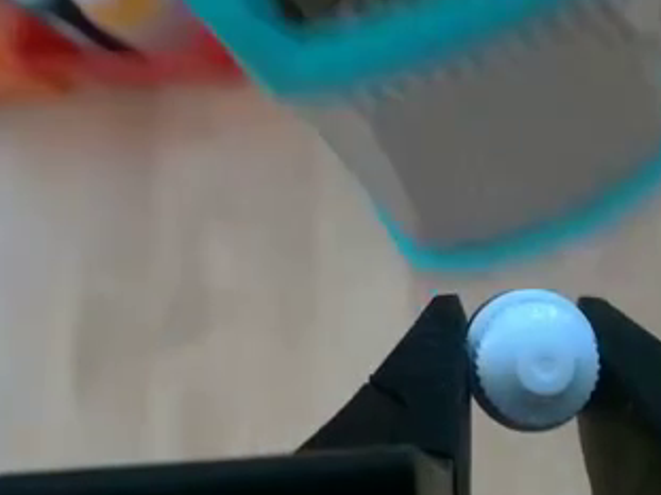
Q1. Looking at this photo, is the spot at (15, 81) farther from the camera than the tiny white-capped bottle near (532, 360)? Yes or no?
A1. yes

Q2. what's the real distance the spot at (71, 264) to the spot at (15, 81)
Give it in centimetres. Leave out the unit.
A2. 10.2

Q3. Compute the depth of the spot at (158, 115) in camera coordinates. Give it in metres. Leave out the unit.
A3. 0.408

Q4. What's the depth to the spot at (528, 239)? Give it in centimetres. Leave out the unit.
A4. 30.5

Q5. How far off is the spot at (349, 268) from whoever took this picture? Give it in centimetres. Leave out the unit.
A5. 34.9

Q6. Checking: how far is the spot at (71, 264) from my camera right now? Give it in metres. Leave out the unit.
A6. 0.412

